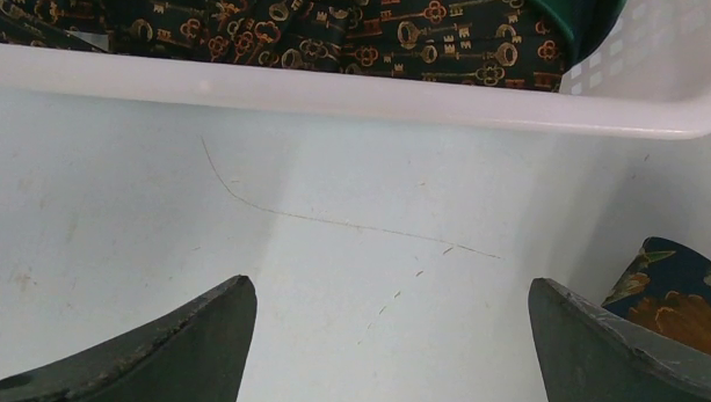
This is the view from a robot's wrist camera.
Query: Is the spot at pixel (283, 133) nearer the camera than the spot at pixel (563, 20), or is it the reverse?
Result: the spot at pixel (563, 20)
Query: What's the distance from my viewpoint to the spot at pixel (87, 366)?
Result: about 8.5 cm
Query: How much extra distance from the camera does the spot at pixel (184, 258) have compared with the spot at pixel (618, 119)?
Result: about 9.0 cm
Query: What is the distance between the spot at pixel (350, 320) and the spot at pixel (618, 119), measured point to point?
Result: about 15.3 cm
